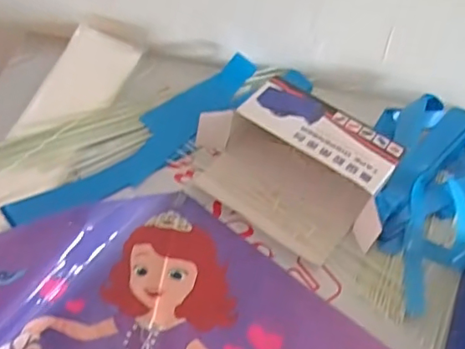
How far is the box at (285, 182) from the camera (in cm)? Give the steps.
Edges: (228, 134), (380, 230)
True size ≈ 24.0 cm
Size in pixels = sqrt((380 - 228)^2 + (230 - 134)^2) = 180 px
Focal length ≈ 540 px
Distance from the camera = focal length * true size / size in pixels = 540 * 24.0 / 180 = 72.0 cm
